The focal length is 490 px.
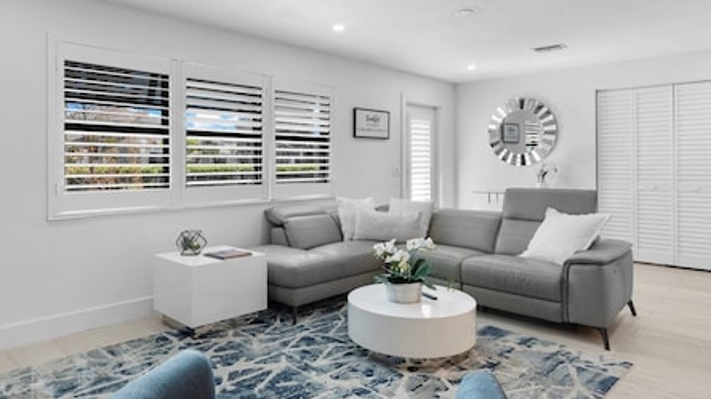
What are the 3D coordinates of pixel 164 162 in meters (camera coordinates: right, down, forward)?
(-1.55, -0.30, 3.90)

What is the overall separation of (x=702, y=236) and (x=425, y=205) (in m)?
3.17

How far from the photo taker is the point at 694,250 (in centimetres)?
567

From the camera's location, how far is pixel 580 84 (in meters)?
6.23

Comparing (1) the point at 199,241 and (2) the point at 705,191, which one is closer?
(1) the point at 199,241

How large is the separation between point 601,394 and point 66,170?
356cm

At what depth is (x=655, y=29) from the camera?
4.55m

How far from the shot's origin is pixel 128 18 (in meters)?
3.63

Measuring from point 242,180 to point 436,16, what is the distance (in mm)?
2202

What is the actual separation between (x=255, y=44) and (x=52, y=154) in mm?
2072

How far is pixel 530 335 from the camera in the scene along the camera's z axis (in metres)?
3.51

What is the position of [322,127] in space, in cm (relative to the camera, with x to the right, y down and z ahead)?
(-36, -78, 525)

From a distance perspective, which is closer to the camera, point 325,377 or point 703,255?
point 325,377

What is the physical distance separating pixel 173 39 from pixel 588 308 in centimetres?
366

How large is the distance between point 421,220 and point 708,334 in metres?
2.24

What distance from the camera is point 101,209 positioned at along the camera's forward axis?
353cm

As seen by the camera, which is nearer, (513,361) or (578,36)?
(513,361)

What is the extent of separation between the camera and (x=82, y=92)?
134 inches

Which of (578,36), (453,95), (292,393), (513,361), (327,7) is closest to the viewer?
(292,393)

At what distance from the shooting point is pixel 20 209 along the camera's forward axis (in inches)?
124

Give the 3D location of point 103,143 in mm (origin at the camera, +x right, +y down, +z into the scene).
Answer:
(-1860, -414, 3512)

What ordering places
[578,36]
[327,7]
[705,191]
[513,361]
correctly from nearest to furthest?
[513,361] → [327,7] → [578,36] → [705,191]

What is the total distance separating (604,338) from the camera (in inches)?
130
